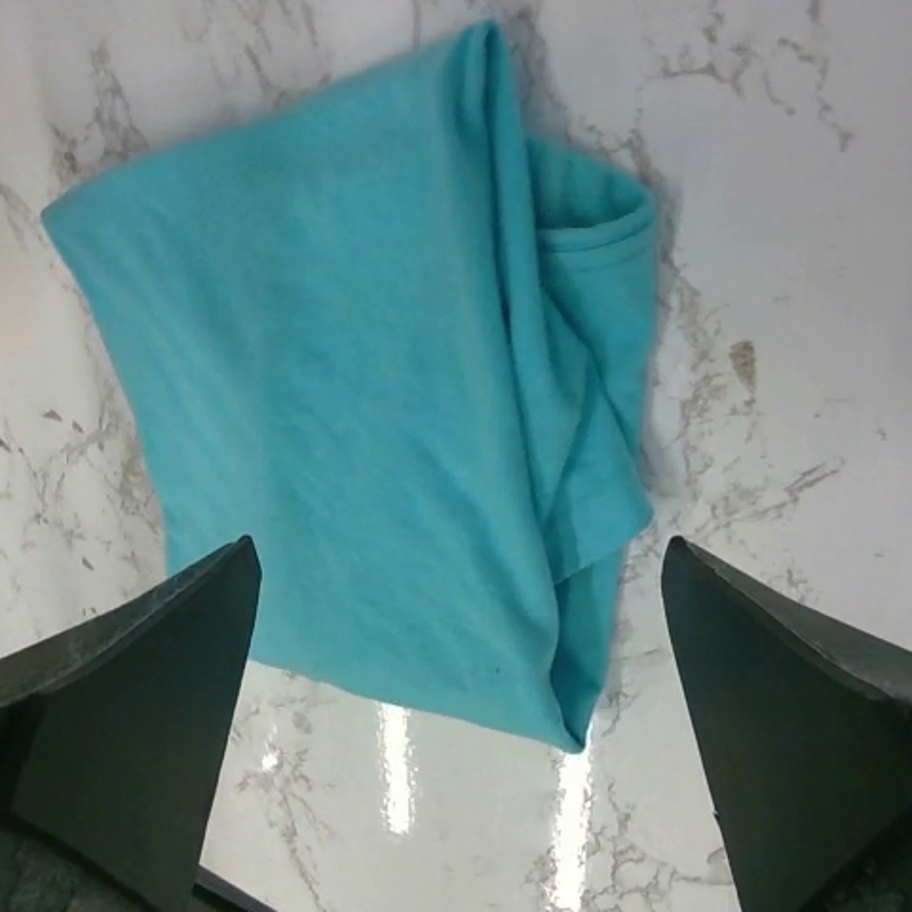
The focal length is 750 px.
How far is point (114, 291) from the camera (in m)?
0.300
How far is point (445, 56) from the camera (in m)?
0.208
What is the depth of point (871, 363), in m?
0.199
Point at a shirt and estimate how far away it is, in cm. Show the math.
Location: (356, 380)
Endpoints: (307, 96), (540, 739)
Size in the image = √((540 − 307)² + (739 − 96)²) = 684 px
True size ≈ 23.5 cm
Distance from the camera = focal length × true size ÷ size in the image = 750 × 23.5 ÷ 684 = 25.8 cm
